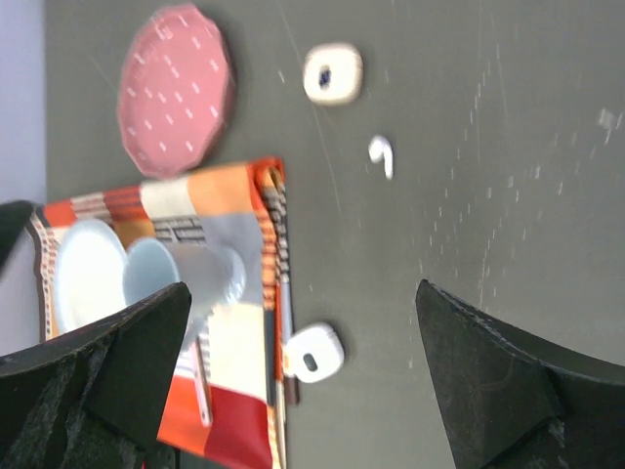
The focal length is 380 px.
> Which is at a greater distance from the camera, the spot at 517,136 or the spot at 45,413?
The spot at 517,136
> How far into the scene is the spot at 490,56, counting from the camera?
27.9 centimeters
> Can you tell if the spot at 94,319 is closer to the camera than the spot at 9,207? Return a boolean.
False
> What depth would a depth sensor at the camera report for the spot at 477,448?
9.7 centimeters
> Estimate the camera's range to the spot at 497,389.
8.7 centimeters
> Distance, the spot at 94,319 to the spot at 490,56?
57.1 centimeters
